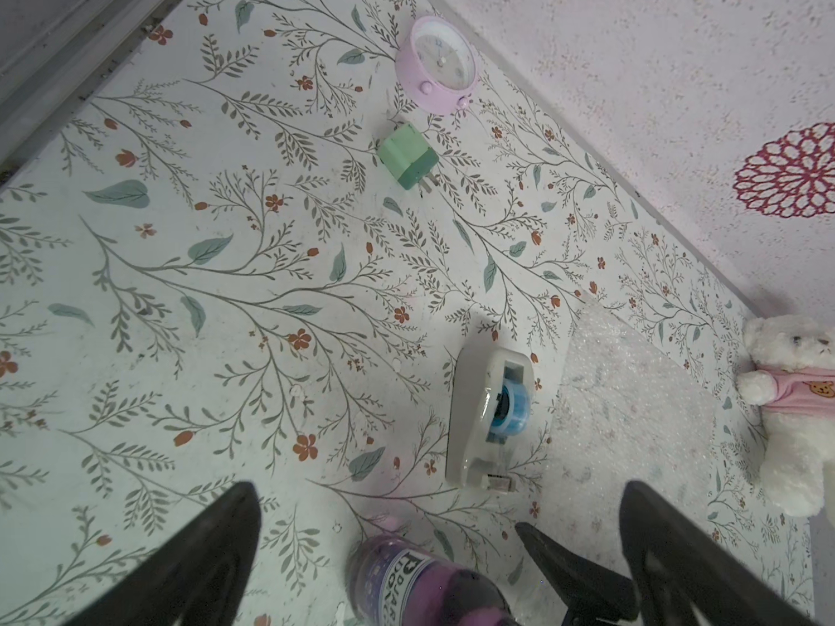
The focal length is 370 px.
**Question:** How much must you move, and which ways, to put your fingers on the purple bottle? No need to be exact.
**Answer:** You'd move 20 millimetres to the left, 148 millimetres down and 54 millimetres forward.

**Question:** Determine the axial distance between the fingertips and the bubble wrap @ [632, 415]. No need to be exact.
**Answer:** 276 millimetres from the fingertips.

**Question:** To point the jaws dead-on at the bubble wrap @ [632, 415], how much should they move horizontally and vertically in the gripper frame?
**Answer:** To line the gripper up with the bubble wrap @ [632, 415] in its own frame, it should move 227 millimetres to the right and 244 millimetres down.

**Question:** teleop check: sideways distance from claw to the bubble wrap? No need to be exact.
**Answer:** About 227 millimetres to the right.

